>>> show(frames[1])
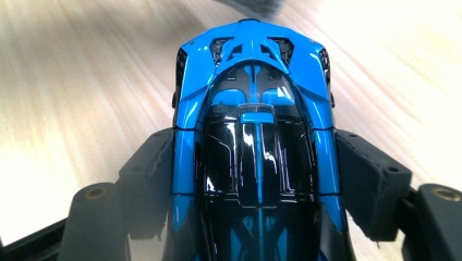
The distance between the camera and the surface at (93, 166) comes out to 16 cm.
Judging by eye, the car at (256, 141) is 8 cm from the camera.
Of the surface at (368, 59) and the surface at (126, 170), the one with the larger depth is the surface at (368, 59).
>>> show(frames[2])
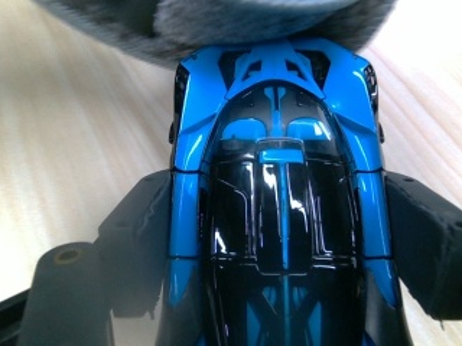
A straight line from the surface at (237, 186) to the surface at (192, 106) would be 3 cm long.
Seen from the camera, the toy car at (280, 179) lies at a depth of 8 cm.
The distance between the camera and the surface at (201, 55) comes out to 10 cm.
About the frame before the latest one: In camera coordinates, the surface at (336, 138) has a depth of 8 cm.
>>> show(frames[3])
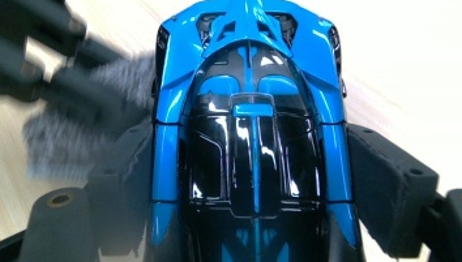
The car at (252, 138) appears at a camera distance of 8 cm.
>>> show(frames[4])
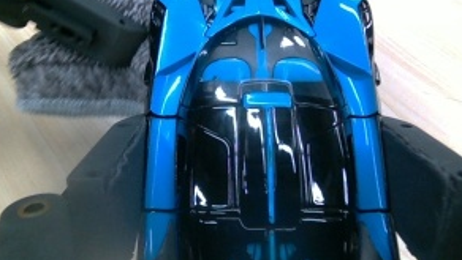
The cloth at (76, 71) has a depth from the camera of 14 cm.
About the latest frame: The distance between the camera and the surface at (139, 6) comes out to 14 cm.
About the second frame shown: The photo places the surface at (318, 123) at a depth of 8 cm.
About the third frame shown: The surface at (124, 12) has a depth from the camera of 28 cm.
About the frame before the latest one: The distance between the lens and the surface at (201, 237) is 8 cm.
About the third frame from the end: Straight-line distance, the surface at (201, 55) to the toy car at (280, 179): 5 cm.
